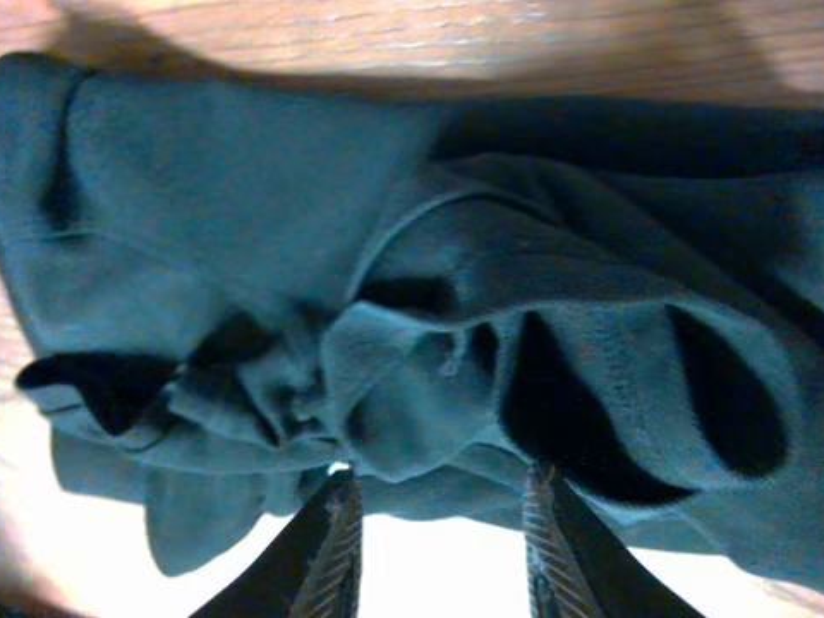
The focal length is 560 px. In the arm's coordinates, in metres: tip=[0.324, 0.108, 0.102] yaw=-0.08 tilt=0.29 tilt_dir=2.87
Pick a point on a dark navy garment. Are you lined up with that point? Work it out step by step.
Dark navy garment: pixel (641, 292)
Where the gripper would land: (532, 291)
Offset right in the image ≈ 0.030 m
Offset up in the image ≈ 0.028 m
Image right, in the arm's axes = (cos(yaw), sin(yaw)) = (cos(-0.08), sin(-0.08)) = (0.997, -0.080)
Image up, in the arm's axes = (-sin(yaw), cos(yaw)) = (0.080, 0.997)
Move = offset right × image right + offset up × image up = 0.030 × (0.997, -0.080) + 0.028 × (0.080, 0.997) = (0.032, 0.026) m
New position = tip + move = (0.324, 0.108) + (0.032, 0.026) = (0.356, 0.134) m
Distance to move = √(0.032² + 0.026²) = 0.041 m
Lined up (within 0.02 m)? 0.041 ≥ 0.02, so no
